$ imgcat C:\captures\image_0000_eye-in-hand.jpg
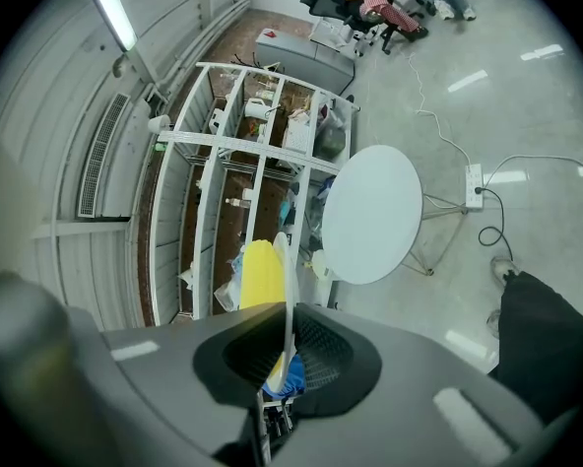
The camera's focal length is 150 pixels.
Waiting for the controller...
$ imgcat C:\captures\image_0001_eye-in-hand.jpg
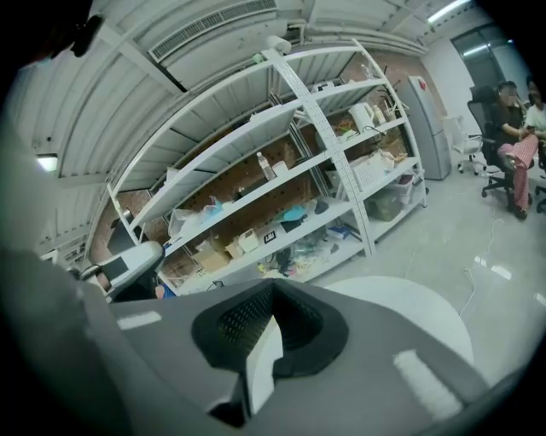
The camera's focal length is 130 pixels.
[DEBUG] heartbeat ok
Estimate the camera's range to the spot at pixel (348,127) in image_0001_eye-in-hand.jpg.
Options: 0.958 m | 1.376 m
0.958 m
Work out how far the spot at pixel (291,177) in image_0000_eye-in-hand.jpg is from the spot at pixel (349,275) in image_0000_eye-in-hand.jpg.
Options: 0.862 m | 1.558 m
1.558 m
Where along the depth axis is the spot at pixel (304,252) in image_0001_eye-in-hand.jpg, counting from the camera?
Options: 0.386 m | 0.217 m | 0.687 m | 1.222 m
1.222 m
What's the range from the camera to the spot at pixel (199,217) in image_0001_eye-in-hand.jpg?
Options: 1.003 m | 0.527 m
1.003 m
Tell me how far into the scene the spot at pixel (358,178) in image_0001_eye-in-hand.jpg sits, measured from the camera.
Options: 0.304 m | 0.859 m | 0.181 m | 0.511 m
0.859 m
